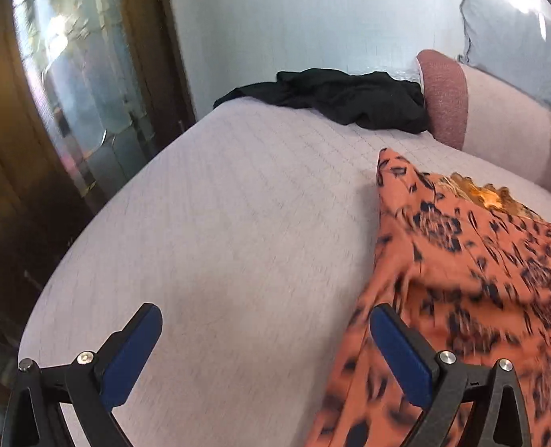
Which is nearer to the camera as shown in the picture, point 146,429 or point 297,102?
point 146,429

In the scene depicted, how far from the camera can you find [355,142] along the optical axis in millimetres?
406

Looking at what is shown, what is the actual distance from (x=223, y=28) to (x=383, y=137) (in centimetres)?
75.5

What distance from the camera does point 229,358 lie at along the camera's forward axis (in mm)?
166

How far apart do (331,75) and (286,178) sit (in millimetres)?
303

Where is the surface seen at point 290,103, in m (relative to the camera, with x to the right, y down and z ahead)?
(0.036, -0.269, 0.506)

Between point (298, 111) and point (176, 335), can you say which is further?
point (298, 111)

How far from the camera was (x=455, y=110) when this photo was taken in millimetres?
418

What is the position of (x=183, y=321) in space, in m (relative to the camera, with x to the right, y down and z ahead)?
(-0.078, 0.083, 0.188)

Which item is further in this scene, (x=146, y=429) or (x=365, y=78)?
(x=365, y=78)

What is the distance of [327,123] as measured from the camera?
45.2 centimetres

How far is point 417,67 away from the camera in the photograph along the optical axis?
51.8 centimetres

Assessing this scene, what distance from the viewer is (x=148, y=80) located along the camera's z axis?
0.664 meters

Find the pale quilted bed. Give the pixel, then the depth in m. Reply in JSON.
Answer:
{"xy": [225, 240], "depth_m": 0.254}

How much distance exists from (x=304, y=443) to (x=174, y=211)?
285mm

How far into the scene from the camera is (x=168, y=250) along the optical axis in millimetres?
246

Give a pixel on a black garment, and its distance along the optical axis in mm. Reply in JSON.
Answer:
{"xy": [337, 96], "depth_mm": 455}

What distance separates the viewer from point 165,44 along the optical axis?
0.661 meters

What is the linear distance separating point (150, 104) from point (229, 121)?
0.454 m
